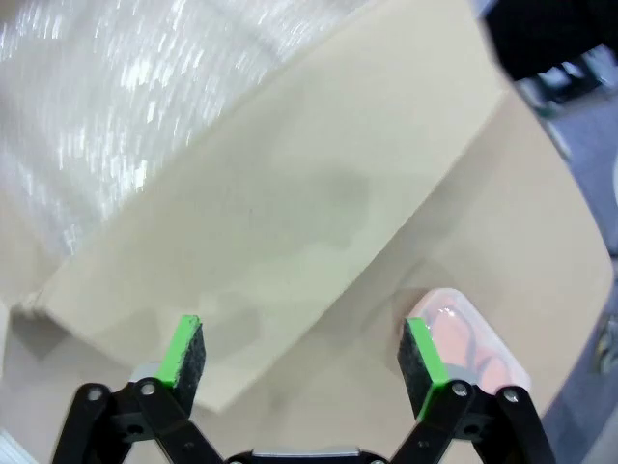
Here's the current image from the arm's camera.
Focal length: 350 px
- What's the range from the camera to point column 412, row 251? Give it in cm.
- around 27.0 cm
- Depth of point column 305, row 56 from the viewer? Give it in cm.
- around 15.2 cm
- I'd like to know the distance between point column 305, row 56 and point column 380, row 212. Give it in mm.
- around 104 mm
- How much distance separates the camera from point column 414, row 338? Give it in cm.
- around 11.9 cm
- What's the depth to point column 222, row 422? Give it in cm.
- around 23.6 cm
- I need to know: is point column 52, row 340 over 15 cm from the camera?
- yes
